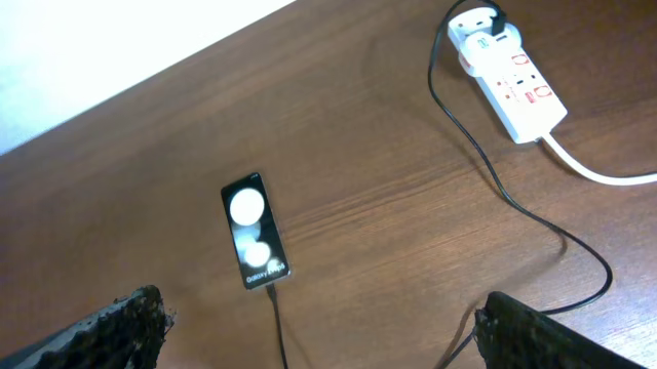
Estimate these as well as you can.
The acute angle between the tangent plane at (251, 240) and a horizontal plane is 1 degree.
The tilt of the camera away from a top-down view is 23 degrees.
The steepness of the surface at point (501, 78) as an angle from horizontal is 3 degrees.
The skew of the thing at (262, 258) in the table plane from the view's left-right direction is 70 degrees.
